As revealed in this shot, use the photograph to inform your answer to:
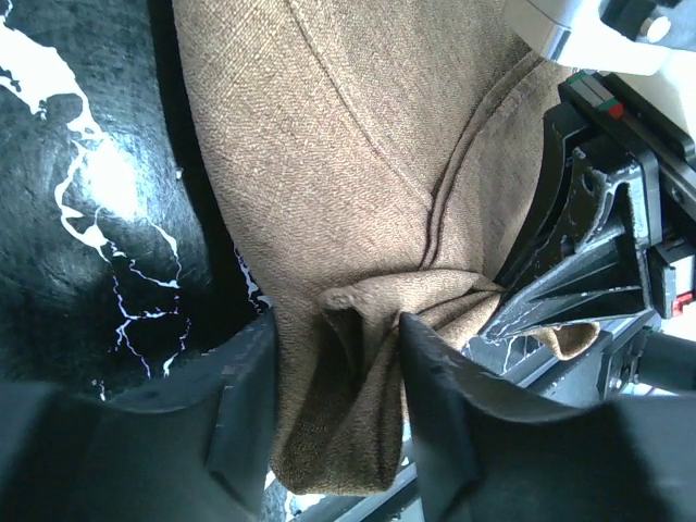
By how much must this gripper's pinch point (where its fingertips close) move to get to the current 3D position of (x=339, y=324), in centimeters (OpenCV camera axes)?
(-0.1, 0.1, -0.3)

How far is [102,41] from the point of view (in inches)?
4.18

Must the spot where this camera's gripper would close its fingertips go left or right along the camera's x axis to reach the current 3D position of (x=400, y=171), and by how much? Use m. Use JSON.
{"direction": "right", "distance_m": 0.023}

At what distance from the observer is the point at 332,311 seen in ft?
0.472

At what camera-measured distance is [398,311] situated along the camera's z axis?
15.7 cm

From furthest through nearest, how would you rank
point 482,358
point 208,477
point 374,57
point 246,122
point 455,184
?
point 482,358 → point 455,184 → point 374,57 → point 246,122 → point 208,477

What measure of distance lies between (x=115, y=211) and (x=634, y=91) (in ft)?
0.572

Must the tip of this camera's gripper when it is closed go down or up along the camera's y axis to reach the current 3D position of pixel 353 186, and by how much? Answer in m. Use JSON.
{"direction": "up", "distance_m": 0.048}

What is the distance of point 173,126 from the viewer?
0.398 feet

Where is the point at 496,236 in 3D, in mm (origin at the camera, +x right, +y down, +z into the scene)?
(78, -15, 225)

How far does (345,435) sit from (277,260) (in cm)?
5.8

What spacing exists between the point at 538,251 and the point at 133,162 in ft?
0.543

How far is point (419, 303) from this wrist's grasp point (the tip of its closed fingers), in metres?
0.036

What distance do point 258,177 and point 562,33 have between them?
0.093 meters

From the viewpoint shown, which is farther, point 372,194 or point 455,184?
point 455,184

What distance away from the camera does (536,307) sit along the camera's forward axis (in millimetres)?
201

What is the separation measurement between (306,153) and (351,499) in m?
0.170

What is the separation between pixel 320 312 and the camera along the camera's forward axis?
0.479 feet

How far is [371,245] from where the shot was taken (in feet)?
0.529

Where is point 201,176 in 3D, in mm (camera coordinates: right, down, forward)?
(-45, -27, 129)

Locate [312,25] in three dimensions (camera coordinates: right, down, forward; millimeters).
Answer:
(-11, -74, 130)

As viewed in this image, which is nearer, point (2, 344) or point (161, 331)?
point (2, 344)

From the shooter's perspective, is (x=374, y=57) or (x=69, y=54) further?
(x=374, y=57)

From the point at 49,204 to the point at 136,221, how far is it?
0.068ft

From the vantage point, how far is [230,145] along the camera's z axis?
0.399 feet

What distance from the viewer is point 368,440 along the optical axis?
124 millimetres

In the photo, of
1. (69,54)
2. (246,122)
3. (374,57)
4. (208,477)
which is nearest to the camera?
(208,477)
